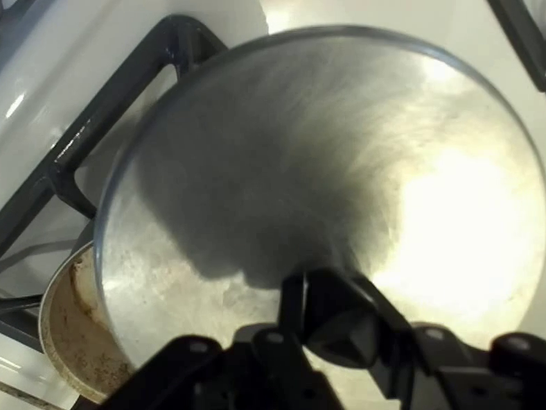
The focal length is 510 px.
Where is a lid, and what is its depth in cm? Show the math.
Location: (235, 159)
Edges: (102, 202), (543, 179)
Size in the image = √((543 - 102)² + (202 - 179)²) = 442 px
Real size ≈ 14.0 cm
Depth = focal length · real size / size in the image = 510 · 14.0 / 442 = 16.2 cm
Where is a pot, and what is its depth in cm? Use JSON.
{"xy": [85, 332], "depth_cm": 35.0}
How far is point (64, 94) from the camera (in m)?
0.307
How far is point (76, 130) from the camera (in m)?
0.319
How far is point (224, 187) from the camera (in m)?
0.157
